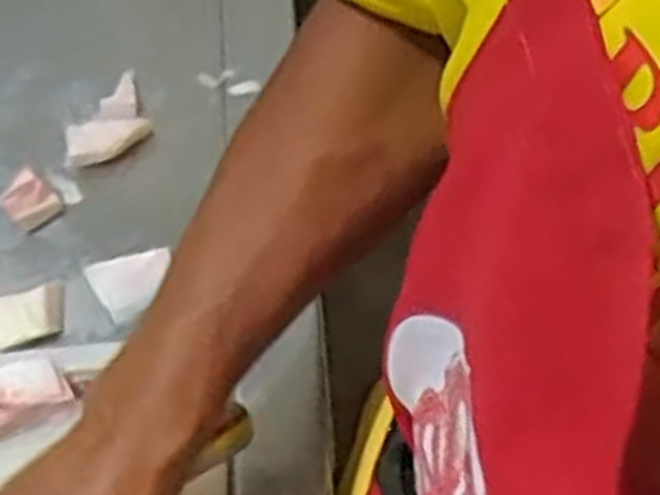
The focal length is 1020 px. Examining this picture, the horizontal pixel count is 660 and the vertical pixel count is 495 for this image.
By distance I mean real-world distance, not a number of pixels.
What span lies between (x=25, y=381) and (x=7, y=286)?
0.095 metres

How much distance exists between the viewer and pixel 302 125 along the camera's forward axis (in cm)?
41.9

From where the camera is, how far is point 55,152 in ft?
2.189

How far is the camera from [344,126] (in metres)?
0.413

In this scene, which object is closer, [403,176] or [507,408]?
[507,408]

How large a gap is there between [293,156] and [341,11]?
62 mm

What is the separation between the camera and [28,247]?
63.5cm

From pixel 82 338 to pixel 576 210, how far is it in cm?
41.1

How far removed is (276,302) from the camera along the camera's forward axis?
418 mm

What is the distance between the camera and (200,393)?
15.88 inches

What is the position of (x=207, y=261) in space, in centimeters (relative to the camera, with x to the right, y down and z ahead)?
(-4.9, 0.6, 41.3)

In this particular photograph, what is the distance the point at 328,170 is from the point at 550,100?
18.0 centimetres

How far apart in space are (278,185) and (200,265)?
46 mm

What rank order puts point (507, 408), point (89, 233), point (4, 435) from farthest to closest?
1. point (89, 233)
2. point (4, 435)
3. point (507, 408)

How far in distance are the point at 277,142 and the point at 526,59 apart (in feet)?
0.609

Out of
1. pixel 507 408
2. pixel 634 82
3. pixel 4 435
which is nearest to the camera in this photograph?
pixel 634 82

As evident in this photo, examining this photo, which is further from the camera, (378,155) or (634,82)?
(378,155)

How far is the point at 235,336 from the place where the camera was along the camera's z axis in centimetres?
41.0

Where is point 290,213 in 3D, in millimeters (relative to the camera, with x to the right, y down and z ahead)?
(-16, -14, 413)

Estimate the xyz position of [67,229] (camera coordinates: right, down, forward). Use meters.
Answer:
(-0.165, -0.011, 0.644)

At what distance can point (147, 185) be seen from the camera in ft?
2.181

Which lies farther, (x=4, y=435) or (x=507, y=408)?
(x=4, y=435)

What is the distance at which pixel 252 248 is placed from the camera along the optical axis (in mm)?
412
